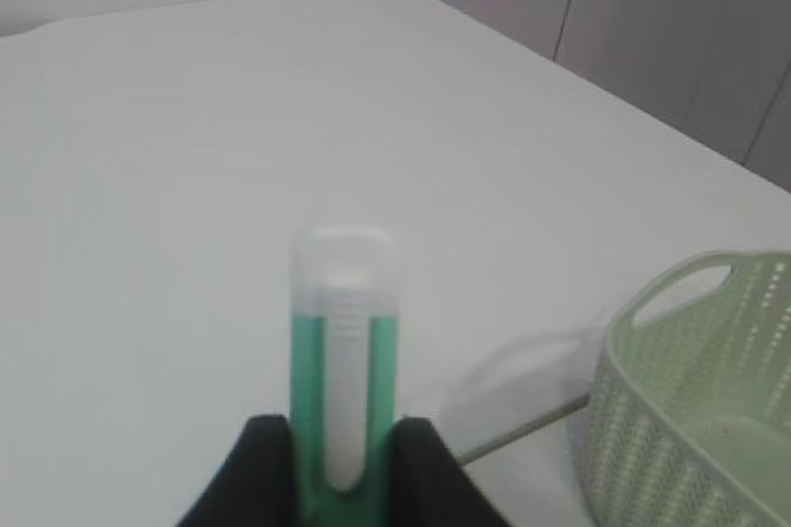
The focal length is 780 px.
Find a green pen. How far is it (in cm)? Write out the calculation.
Location: (336, 502)
Opposite edges: (297, 451), (385, 452)
Apparent size = √((385 - 297)² + (452 - 451)²) = 88 px
True size ≈ 1.3 cm
Distance from the camera = focal length × true size / apparent size = 780 × 1.3 / 88 = 11.5 cm
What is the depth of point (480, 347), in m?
0.432
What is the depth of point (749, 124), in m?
1.514
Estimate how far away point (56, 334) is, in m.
0.419
